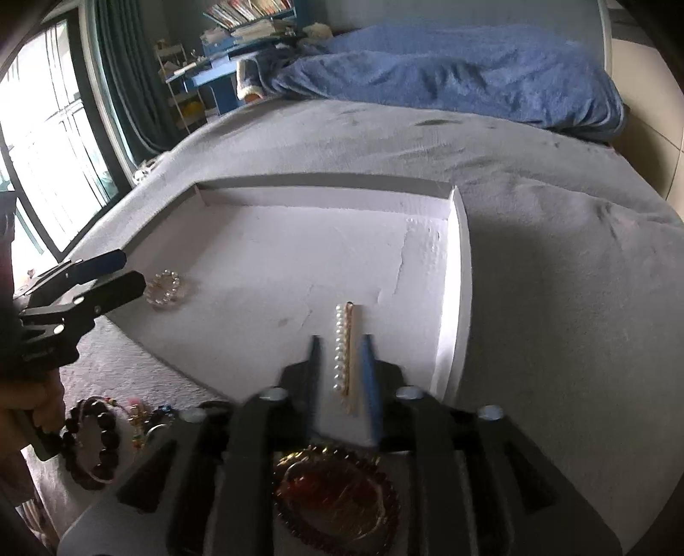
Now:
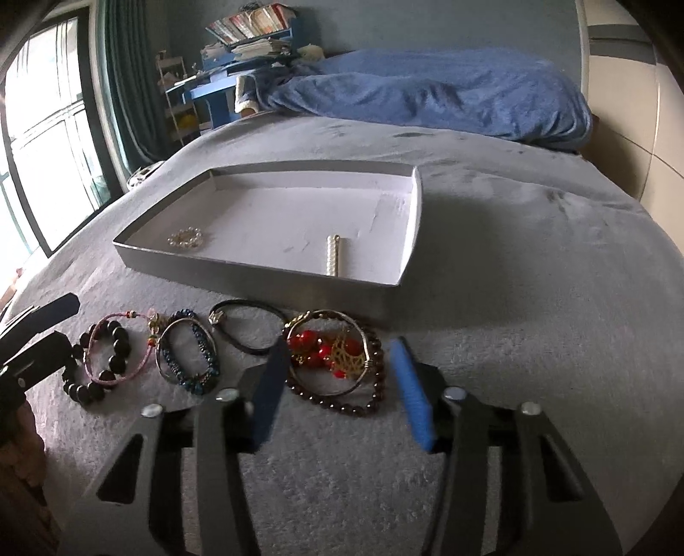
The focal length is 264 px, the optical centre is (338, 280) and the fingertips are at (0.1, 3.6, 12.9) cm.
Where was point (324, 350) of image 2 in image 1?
[328, 500]
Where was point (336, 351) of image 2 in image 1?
[342, 504]
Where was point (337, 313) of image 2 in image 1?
[347, 453]
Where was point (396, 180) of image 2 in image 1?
[428, 202]
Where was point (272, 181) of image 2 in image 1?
[270, 197]
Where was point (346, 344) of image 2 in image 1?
[355, 497]
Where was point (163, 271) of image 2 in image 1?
[141, 339]
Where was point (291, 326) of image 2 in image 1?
[289, 464]
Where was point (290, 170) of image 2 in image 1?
[291, 185]
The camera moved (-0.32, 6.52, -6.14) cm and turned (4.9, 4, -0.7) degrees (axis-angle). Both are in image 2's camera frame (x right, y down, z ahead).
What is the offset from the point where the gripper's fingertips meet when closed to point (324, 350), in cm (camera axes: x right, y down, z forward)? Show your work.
Match in image 1: (328, 500)
Lens distortion: too large to triangulate
Estimated depth ≈ 13.7 cm
Right of the camera = (x - centre x) * depth / focal length = (324 - 338) * 13.7 / 264 = -0.7 cm
Down from the camera = (y - centre y) * depth / focal length = (350 - 280) * 13.7 / 264 = 3.6 cm
From the fingertips = (right, down, depth) - fingertips = (-0.7, 3.6, 13.7) - (0.1, 3.6, 12.9) = (-0.8, 0.0, 0.8) cm
Would the fingertips close on that exact spot? maybe
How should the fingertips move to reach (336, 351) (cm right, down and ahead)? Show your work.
Match in image 1: (342, 504)
Lens distortion: too large to triangulate
Estimated depth ≈ 13.6 cm
Right of the camera = (x - centre x) * depth / focal length = (336 - 338) * 13.6 / 264 = -0.1 cm
Down from the camera = (y - centre y) * depth / focal length = (351 - 280) * 13.6 / 264 = 3.7 cm
From the fingertips = (right, down, depth) - fingertips = (-0.1, 3.7, 13.6) - (0.1, 3.6, 12.9) = (-0.2, 0.1, 0.7) cm
Would the fingertips close on that exact spot? maybe
